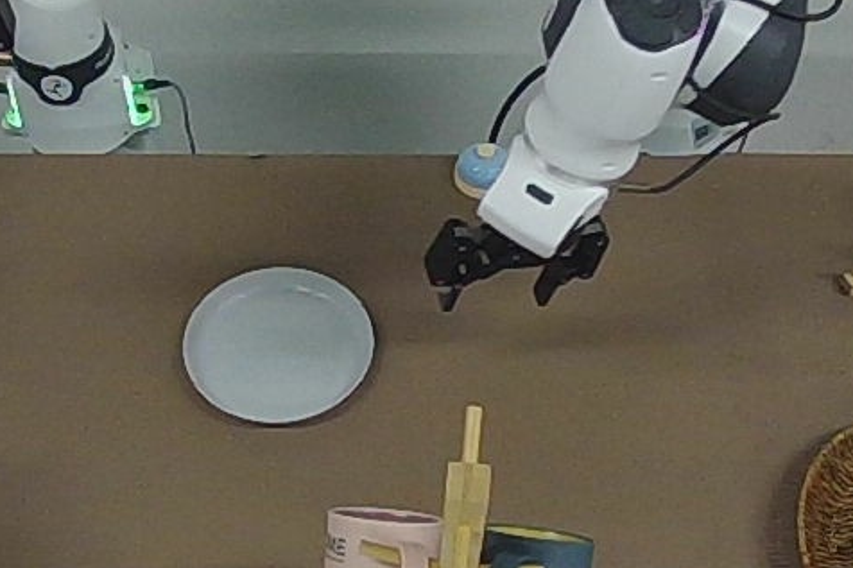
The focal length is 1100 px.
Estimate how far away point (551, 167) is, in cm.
78.9
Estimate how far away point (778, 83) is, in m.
0.784
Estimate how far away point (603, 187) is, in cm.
79.5
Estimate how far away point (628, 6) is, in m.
0.693
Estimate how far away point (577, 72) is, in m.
0.730
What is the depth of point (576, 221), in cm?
78.6
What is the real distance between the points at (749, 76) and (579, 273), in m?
0.238
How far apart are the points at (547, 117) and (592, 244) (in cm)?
17.4
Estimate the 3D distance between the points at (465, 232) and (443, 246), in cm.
2.5
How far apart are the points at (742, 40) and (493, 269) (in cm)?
26.1
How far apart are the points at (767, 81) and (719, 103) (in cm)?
3.7
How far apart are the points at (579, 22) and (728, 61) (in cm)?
12.7
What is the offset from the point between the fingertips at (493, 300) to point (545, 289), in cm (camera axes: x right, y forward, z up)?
4.7, 0.0, 1.0
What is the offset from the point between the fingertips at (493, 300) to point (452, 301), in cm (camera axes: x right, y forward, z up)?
-3.9, -3.4, -0.3
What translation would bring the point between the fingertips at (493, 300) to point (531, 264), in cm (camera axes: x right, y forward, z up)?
2.6, -5.7, 2.7
